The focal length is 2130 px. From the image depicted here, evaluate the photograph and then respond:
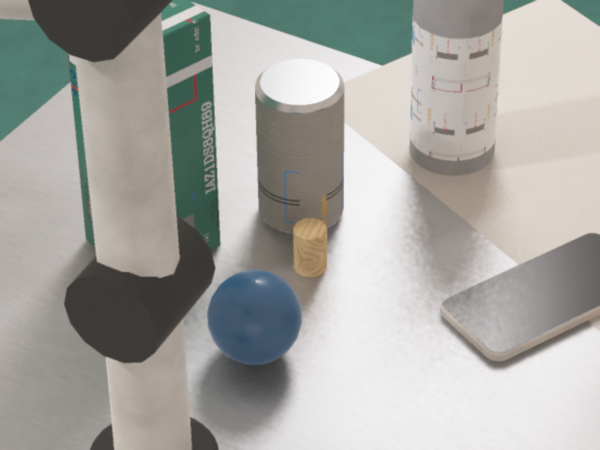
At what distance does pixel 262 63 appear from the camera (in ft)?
5.885

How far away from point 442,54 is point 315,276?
0.193 m

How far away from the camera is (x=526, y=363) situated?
4.936 feet

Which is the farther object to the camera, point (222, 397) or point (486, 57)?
point (486, 57)

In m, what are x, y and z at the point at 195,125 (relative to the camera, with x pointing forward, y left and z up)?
(1.521, 0.075, 0.071)

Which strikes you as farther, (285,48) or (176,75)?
(285,48)

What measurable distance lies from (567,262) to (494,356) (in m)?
0.116

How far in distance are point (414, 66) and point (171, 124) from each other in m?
0.227

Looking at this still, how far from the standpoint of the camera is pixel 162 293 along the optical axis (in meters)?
1.267

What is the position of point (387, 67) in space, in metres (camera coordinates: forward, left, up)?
(1.786, -0.074, 0.132)

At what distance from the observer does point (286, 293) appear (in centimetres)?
147.7

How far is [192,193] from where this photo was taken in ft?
5.105

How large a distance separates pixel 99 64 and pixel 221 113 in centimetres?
57.2

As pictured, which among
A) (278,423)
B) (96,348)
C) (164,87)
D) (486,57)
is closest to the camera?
(164,87)

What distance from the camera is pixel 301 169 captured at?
1.573 metres

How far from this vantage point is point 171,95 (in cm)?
148.9

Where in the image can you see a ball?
(254, 317)

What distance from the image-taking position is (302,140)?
155.6 centimetres
